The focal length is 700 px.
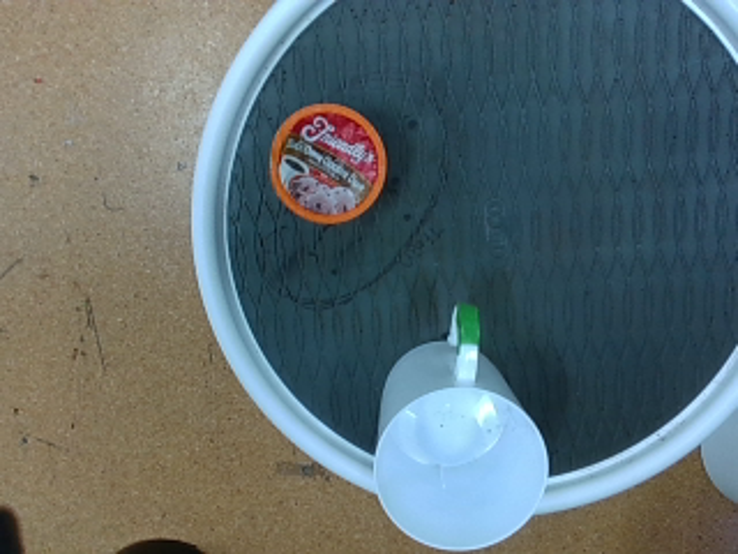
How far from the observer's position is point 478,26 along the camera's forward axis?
1.078 feet

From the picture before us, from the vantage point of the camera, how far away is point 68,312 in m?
0.548

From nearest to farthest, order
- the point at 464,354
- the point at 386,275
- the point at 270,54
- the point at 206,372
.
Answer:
the point at 464,354, the point at 270,54, the point at 386,275, the point at 206,372

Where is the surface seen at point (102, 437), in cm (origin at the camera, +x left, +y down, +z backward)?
(22.5, 13.1, -57.4)

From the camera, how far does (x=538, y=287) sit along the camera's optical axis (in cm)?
36.1

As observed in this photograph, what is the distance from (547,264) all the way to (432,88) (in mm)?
105

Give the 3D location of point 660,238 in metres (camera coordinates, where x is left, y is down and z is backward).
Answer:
(-0.139, -0.018, -0.353)

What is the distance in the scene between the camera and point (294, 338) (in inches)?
14.45

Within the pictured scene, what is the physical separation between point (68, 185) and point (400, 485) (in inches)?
13.89

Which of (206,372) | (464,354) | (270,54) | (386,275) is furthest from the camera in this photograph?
(206,372)

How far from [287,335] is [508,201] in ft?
0.434

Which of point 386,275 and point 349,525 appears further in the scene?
point 349,525

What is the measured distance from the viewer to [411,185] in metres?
0.349

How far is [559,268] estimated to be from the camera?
1.174ft

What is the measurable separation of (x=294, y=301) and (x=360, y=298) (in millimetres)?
34

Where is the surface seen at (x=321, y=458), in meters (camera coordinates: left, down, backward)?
(0.031, 0.096, -0.370)

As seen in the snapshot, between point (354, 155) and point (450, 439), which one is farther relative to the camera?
point (450, 439)

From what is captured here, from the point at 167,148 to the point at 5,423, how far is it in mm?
263

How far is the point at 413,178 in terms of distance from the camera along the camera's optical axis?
0.348m

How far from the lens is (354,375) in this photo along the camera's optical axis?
0.372 metres

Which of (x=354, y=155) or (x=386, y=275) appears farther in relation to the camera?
(x=386, y=275)

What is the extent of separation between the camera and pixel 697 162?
0.343m

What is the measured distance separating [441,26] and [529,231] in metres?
0.107
